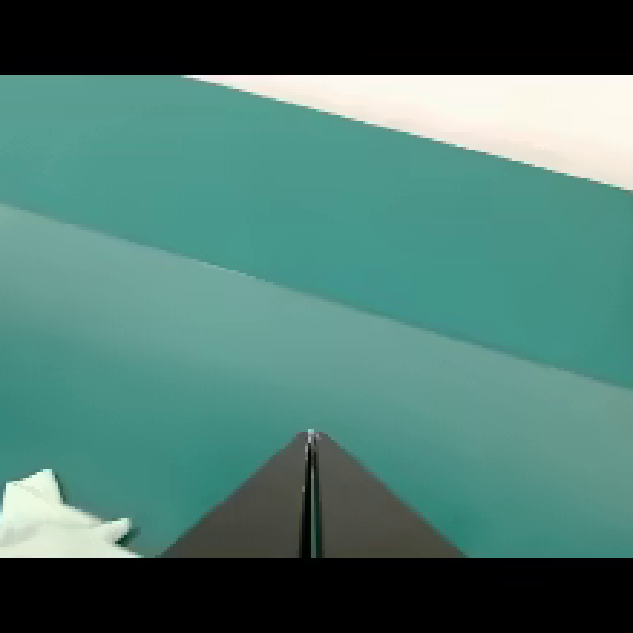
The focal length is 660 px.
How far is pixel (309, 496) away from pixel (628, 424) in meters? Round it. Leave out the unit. 0.56
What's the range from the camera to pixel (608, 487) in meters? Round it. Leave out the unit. 0.58
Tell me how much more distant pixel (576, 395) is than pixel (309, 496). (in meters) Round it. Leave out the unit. 0.49
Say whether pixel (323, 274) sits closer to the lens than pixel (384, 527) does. No
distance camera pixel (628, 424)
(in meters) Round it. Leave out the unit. 0.62
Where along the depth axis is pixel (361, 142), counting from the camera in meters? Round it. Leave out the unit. 0.68
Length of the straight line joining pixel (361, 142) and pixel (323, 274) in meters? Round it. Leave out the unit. 0.14
